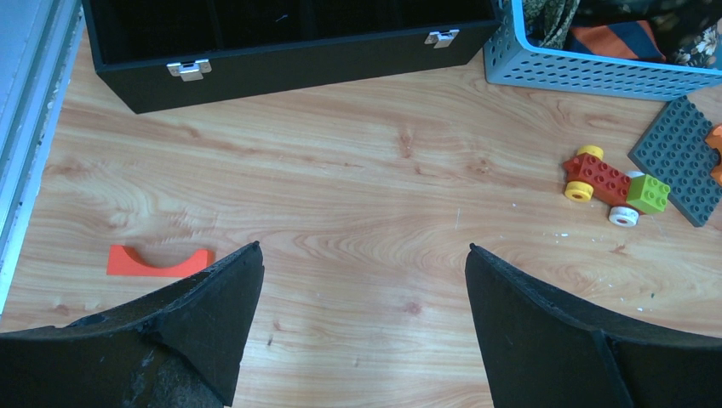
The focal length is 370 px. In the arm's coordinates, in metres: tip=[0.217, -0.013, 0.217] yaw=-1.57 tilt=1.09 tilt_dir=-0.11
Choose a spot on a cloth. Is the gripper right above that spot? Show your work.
Cloth: at (622, 40)
Going straight down, the gripper lands at: (319, 266)
Offset right in the image ~ 0.288 m
Offset up in the image ~ 0.226 m
Image right, in the arm's axes = (cos(yaw), sin(yaw)) = (cos(-1.57), sin(-1.57)) = (0.001, -1.000)
Image up, in the arm's axes = (-sin(yaw), cos(yaw)) = (1.000, 0.001)
Move = offset right * image right + offset up * image up = 0.288 * (0.001, -1.000) + 0.226 * (1.000, 0.001) = (0.226, -0.288) m
New position = tip + move = (0.217, -0.013) + (0.226, -0.288) = (0.443, -0.301) m
Length of the move = sqrt(0.226**2 + (-0.288)**2) = 0.366 m
Lined up (within 0.02 m)? 0.366 >= 0.02, so no
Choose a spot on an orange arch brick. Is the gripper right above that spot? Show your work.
Orange arch brick: at (126, 263)
Going straight down, the gripper lands at: (319, 266)
Offset right in the image ~ -0.158 m
Offset up in the image ~ -0.002 m
Image right, in the arm's axes = (cos(yaw), sin(yaw)) = (cos(-1.57), sin(-1.57)) = (0.001, -1.000)
Image up, in the arm's axes = (-sin(yaw), cos(yaw)) = (1.000, 0.001)
Move = offset right * image right + offset up * image up = -0.158 * (0.001, -1.000) + (-0.002) * (1.000, 0.001) = (-0.002, 0.158) m
New position = tip + move = (0.217, -0.013) + (-0.002, 0.158) = (0.215, 0.145) m
Length of the move = sqrt((-0.002)**2 + 0.158**2) = 0.158 m
Lined up (within 0.02 m)? 0.158 >= 0.02, so no
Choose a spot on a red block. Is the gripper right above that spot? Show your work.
Red block: at (587, 170)
Going straight down, the gripper lands at: (319, 266)
Offset right in the image ~ 0.286 m
Offset up in the image ~ 0.107 m
Image right, in the arm's axes = (cos(yaw), sin(yaw)) = (cos(-1.57), sin(-1.57)) = (0.001, -1.000)
Image up, in the arm's axes = (-sin(yaw), cos(yaw)) = (1.000, 0.001)
Move = offset right * image right + offset up * image up = 0.286 * (0.001, -1.000) + 0.107 * (1.000, 0.001) = (0.107, -0.286) m
New position = tip + move = (0.217, -0.013) + (0.107, -0.286) = (0.324, -0.299) m
Length of the move = sqrt(0.107**2 + (-0.286)**2) = 0.305 m
Lined up (within 0.02 m)? 0.305 >= 0.02, so no
